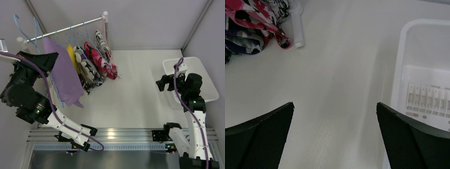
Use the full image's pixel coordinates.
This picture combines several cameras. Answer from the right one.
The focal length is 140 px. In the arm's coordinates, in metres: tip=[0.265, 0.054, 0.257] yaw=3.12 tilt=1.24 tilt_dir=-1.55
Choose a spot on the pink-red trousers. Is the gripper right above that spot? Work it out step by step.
Pink-red trousers: at (257, 21)
Spot straight below the gripper: (346, 125)
Error right in the image ~ -0.234 m
Error up in the image ~ 0.265 m
Image right, in the arm's axes = (cos(yaw), sin(yaw)) = (cos(3.12), sin(3.12)) = (-1.000, 0.022)
Image up, in the arm's axes = (-sin(yaw), cos(yaw)) = (-0.022, -1.000)
Move = error right * image right + error up * image up = -0.234 * (-1.000, 0.022) + 0.265 * (-0.022, -1.000) = (0.228, -0.270) m
New position = tip + move = (0.265, 0.054) + (0.228, -0.270) = (0.493, -0.216) m
Length of the move = sqrt(0.228**2 + (-0.270)**2) = 0.353 m
Lined up (within 0.02 m)? 0.353 >= 0.02, so no
